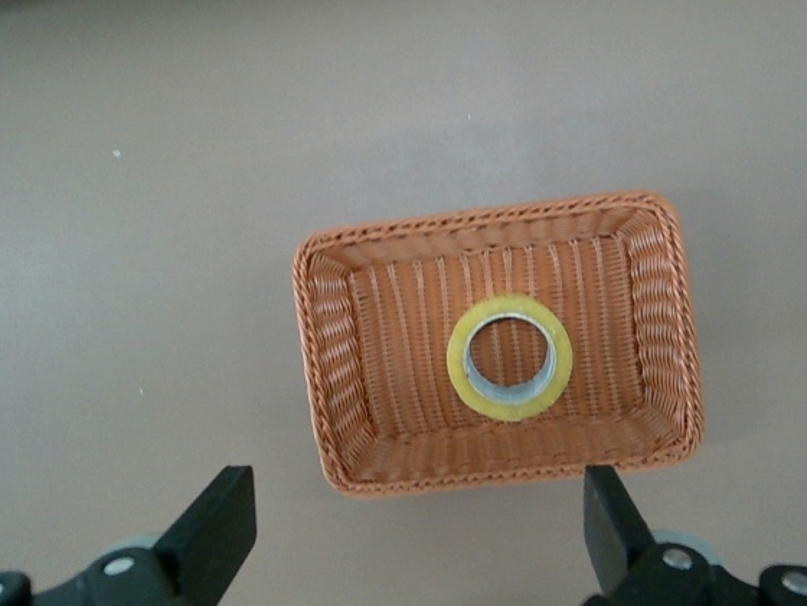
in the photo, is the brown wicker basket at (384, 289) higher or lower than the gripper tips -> higher
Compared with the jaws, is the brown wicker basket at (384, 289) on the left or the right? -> left
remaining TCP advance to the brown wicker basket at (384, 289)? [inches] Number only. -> 15.4
